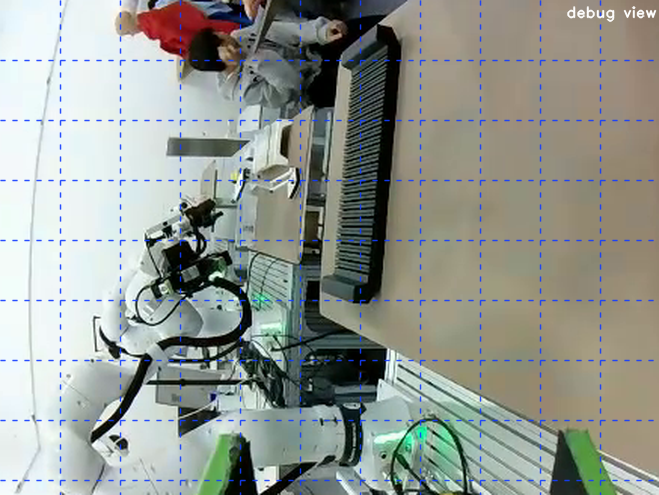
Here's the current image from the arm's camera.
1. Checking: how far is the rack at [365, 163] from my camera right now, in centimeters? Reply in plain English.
In this image, the depth of the rack at [365, 163] is roughly 94 cm.
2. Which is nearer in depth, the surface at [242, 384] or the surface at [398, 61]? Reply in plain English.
Measured from the camera, the closer of the surface at [242, 384] and the surface at [398, 61] is the surface at [398, 61].
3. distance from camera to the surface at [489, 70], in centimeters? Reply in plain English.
The estimated depth of the surface at [489, 70] from the camera is 64 cm.
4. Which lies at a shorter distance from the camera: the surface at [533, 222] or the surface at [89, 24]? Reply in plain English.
Checking the surface at [533, 222] against the surface at [89, 24], the one with less depth is the surface at [533, 222].
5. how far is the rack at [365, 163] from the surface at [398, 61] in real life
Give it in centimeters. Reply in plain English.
Straight-line distance, the surface at [398, 61] to the rack at [365, 163]: 19 cm.
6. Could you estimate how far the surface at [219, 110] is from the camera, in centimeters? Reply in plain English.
The estimated depth of the surface at [219, 110] from the camera is 534 cm.
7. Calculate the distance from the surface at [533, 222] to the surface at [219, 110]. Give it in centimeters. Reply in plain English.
The surface at [533, 222] and the surface at [219, 110] are 516 cm apart.
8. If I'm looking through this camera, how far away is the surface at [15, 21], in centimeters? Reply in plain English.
From the viewpoint of this photo, the surface at [15, 21] is 439 cm away.
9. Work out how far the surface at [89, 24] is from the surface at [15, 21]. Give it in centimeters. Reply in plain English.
The actual distance between the surface at [89, 24] and the surface at [15, 21] is close to 78 cm.
